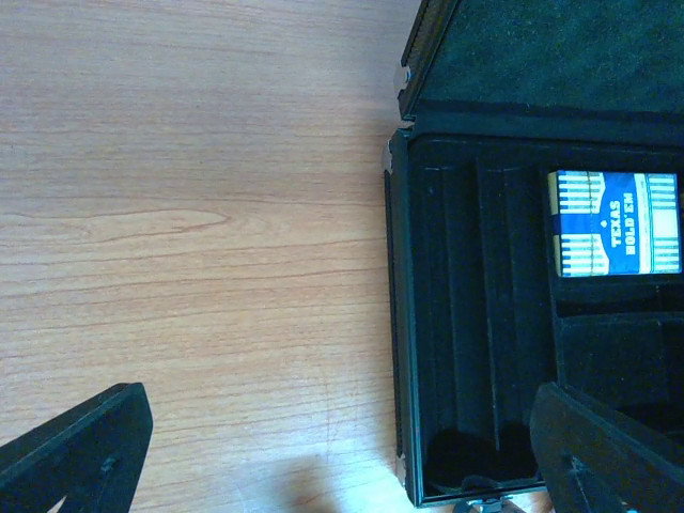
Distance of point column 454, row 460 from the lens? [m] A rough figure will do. 0.23
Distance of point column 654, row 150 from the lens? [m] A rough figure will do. 0.26
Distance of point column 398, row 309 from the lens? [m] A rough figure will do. 0.23
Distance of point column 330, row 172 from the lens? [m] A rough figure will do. 0.26
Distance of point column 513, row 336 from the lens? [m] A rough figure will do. 0.25
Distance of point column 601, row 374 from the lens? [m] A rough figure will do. 0.27
